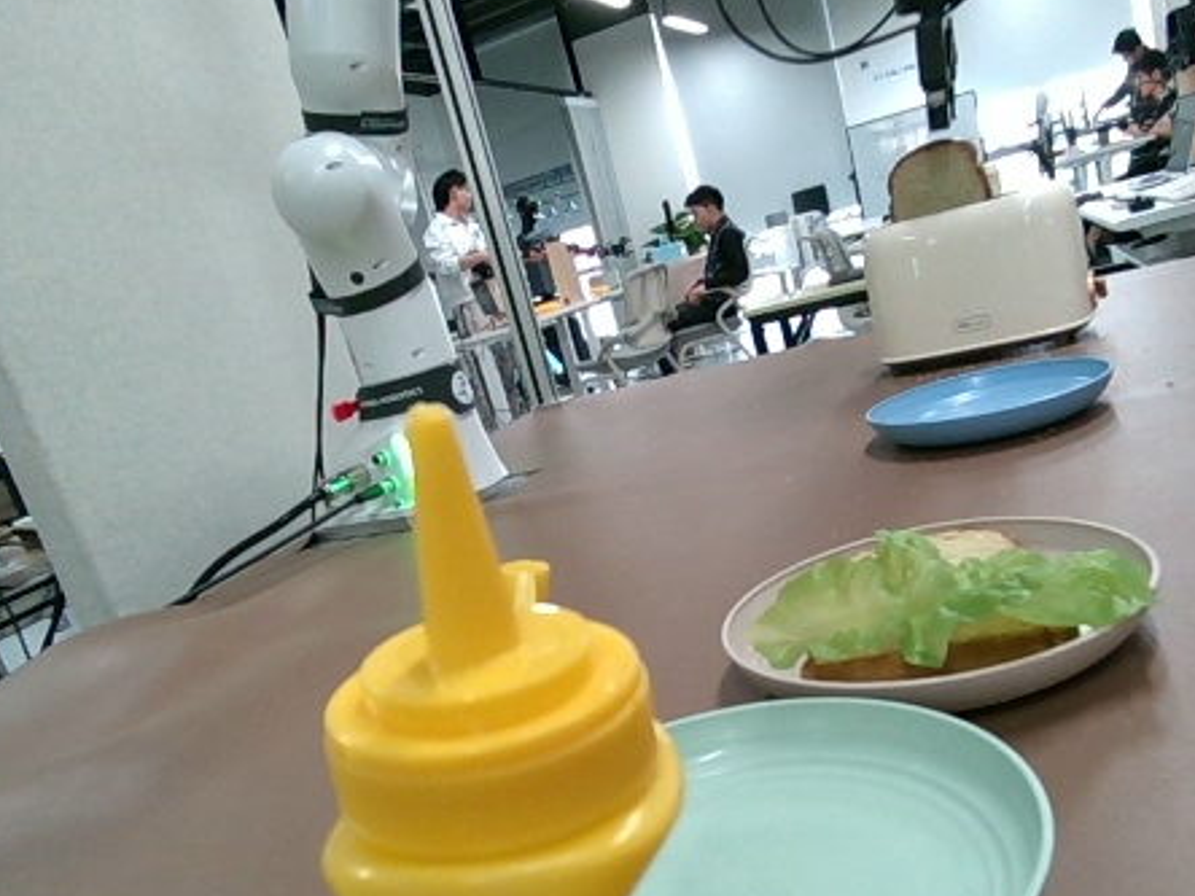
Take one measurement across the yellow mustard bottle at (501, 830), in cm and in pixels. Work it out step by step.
Real span ≈ 3.4 cm
Endpoints: (336, 783), (641, 871)
Span in the image = √((641 − 336)² + (871 − 783)²) = 317 px
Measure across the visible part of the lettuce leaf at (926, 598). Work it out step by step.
Real span ≈ 15.5 cm
Endpoints: (775, 601), (1152, 594)
Span in the image = √((1152 − 775)² + (601 − 594)²) = 377 px
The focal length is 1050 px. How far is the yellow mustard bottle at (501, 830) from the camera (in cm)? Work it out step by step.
Depth = focal length × real span / span in the image = 1050 × 3.4 / 317 = 11.3 cm
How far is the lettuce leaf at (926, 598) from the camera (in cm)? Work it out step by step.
Depth = focal length × real span / span in the image = 1050 × 15.5 / 377 = 43.2 cm
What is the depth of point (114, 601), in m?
1.112
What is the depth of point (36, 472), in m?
1.060
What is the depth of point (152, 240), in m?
1.241
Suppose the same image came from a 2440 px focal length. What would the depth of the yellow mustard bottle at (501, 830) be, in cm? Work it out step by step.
Depth = focal length × real span / span in the image = 2440 × 3.4 / 317 = 26.2 cm
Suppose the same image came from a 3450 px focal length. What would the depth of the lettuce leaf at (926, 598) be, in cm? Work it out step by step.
Depth = focal length × real span / span in the image = 3450 × 15.5 / 377 = 141.8 cm
